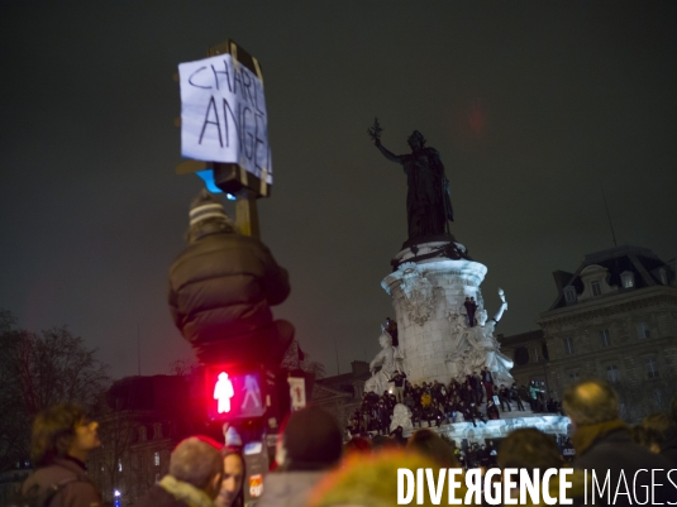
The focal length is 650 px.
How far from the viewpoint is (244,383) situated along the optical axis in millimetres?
3712

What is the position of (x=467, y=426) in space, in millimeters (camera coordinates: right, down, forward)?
(4125, 5540, 20621)

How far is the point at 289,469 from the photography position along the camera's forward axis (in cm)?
300

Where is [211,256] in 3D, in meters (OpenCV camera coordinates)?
(-0.76, 0.02, 3.91)

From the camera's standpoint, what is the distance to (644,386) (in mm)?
50791

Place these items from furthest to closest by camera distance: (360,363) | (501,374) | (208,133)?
1. (360,363)
2. (501,374)
3. (208,133)

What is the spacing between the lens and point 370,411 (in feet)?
76.6

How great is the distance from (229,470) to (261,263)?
1236mm

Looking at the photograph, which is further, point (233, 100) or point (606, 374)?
point (606, 374)

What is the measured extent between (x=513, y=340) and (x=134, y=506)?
213 feet

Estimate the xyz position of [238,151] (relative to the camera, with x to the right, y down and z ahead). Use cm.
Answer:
(-70, -72, 456)

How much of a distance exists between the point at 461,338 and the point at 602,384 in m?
19.4

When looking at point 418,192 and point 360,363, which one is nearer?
point 418,192

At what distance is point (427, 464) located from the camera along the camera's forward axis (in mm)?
3580

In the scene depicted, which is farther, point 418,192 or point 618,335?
point 618,335

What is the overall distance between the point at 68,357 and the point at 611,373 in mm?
44130

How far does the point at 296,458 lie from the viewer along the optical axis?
301 cm

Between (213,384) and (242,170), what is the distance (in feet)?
5.21

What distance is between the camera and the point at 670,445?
4.87 meters

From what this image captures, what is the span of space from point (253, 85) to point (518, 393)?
64.5 ft

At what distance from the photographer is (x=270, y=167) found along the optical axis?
5.03 metres

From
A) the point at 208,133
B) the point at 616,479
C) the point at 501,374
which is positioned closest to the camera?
the point at 616,479

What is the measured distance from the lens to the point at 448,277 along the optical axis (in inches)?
946
